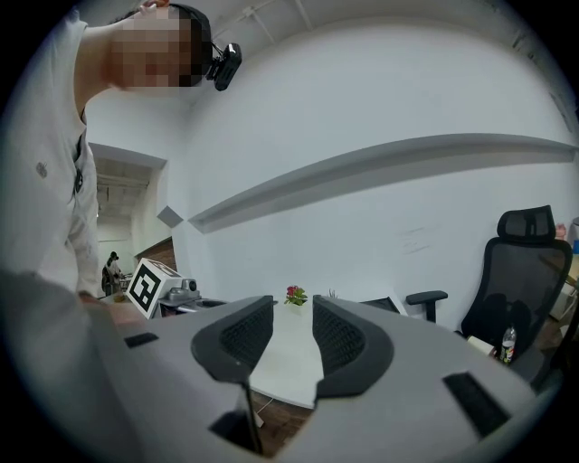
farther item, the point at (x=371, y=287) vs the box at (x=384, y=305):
point at (x=371, y=287)
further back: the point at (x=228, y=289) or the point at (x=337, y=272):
point at (x=228, y=289)
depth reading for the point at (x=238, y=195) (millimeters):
794
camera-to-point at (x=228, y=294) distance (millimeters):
1037
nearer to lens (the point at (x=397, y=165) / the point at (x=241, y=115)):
point at (x=397, y=165)
